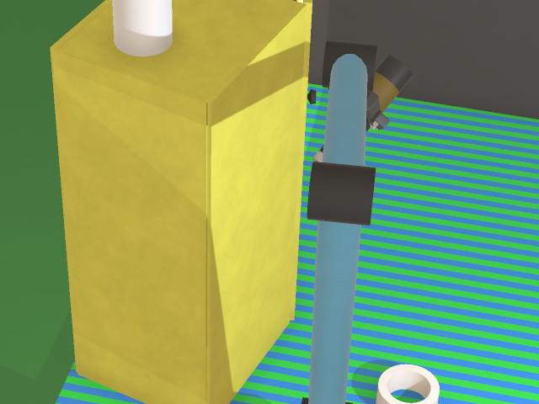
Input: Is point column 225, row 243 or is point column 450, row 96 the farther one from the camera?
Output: point column 450, row 96
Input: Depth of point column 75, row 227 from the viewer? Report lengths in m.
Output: 2.37
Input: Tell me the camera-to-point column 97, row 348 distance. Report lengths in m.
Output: 2.54
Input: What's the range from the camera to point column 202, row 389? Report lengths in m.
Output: 2.46
